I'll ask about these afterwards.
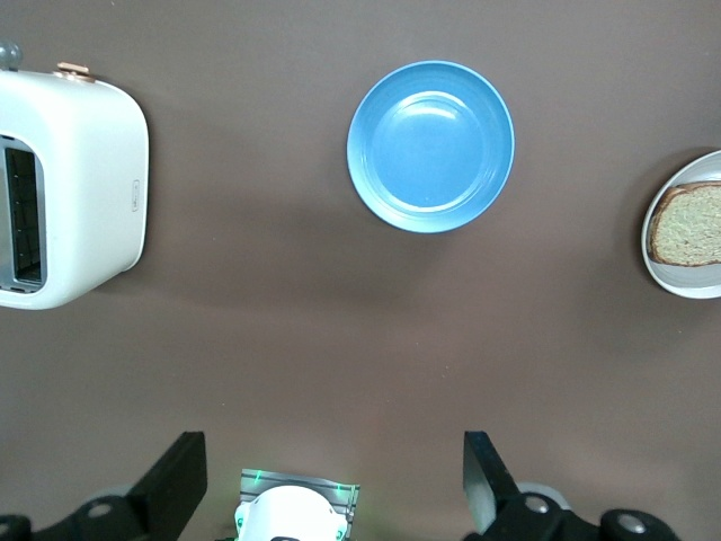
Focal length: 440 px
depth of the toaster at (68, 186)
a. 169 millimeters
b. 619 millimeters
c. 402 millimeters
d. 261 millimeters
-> c.
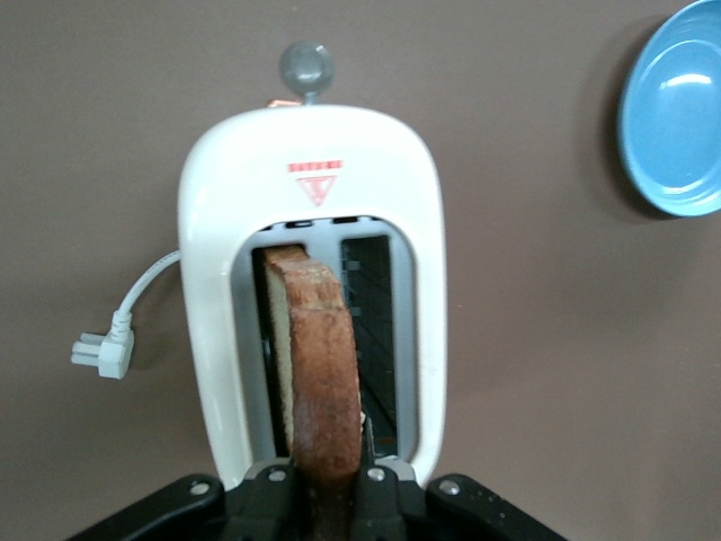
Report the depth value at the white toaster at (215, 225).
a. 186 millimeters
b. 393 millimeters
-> a.
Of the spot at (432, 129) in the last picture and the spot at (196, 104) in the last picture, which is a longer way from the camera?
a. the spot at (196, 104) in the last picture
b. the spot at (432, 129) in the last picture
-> b.
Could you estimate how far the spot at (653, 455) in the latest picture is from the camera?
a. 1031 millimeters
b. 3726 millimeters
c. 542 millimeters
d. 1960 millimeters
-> c.
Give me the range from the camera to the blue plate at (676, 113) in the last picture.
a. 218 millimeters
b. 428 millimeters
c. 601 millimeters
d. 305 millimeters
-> b.
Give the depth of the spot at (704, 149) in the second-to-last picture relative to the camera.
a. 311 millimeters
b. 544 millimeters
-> b.
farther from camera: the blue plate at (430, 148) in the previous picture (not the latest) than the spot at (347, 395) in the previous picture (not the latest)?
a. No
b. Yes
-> a.
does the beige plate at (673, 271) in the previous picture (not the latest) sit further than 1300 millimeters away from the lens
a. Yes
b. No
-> b.
